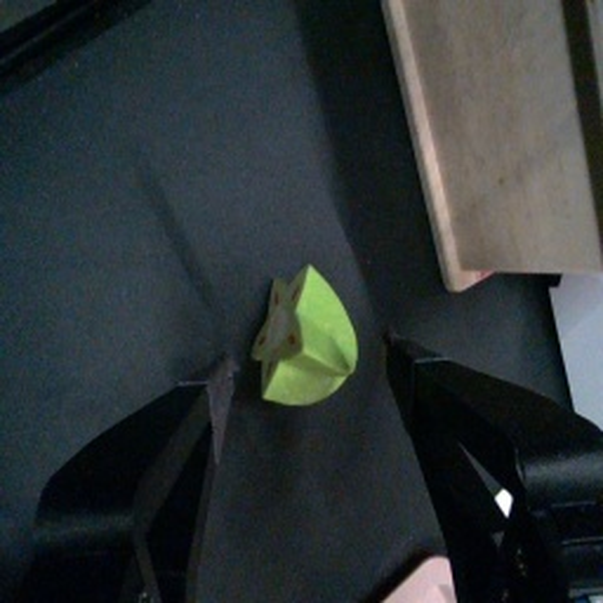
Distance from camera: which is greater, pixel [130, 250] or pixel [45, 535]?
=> Pixel [130, 250].
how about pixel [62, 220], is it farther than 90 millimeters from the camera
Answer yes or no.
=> Yes.
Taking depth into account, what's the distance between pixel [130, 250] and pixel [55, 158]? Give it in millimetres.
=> About 37 millimeters.
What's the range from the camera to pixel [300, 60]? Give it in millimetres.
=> About 164 millimeters.
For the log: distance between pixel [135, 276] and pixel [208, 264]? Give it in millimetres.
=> About 29 millimeters.
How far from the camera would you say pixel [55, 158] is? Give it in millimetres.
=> About 141 millimeters.
